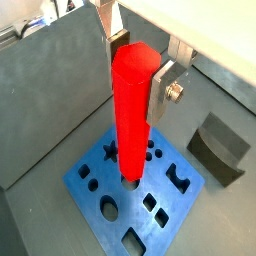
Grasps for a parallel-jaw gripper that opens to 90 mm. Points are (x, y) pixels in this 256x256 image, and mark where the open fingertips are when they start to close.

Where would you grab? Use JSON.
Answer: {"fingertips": [[209, 173], [220, 155]]}

